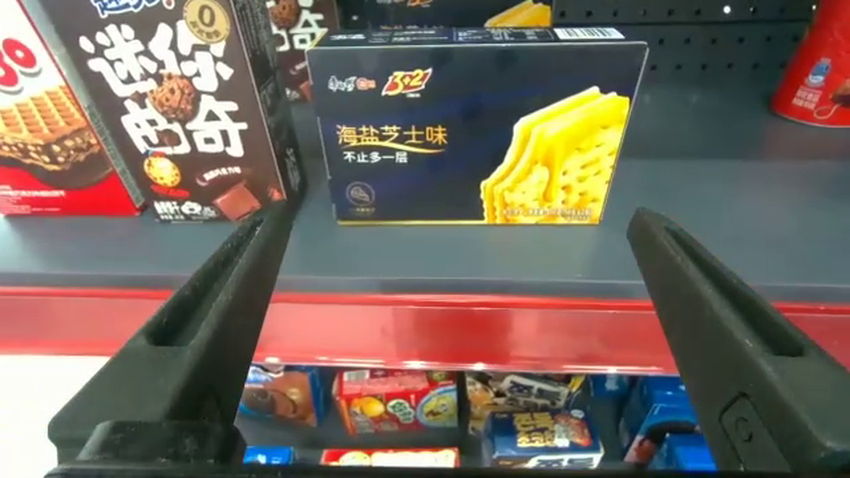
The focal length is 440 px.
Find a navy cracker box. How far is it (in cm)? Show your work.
Location: (478, 134)
Endpoints: (318, 126), (625, 128)
Span in the image = sqrt((625 - 318)**2 + (128 - 126)**2) = 307 px
True span ~ 16.2 cm
Distance = focal length * true span / span in the image = 440 * 16.2 / 307 = 23.2 cm
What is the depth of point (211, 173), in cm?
25.4
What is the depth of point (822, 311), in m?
0.215
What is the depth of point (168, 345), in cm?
8.1
